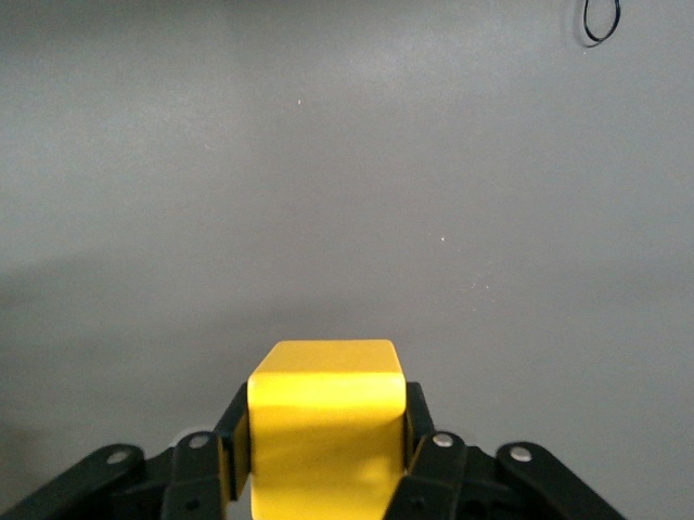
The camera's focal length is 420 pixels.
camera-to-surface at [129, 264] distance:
528 mm.
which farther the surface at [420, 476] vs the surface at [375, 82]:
The surface at [375, 82].
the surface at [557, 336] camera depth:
550 mm.
